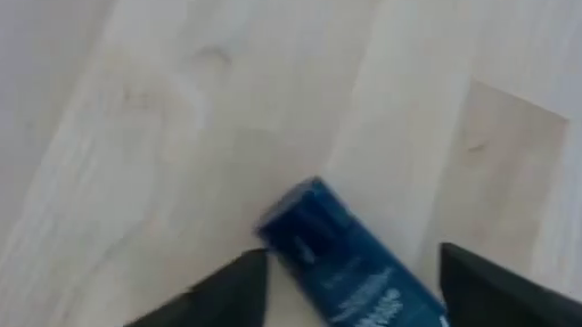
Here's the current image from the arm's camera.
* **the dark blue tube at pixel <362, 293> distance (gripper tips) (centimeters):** 1
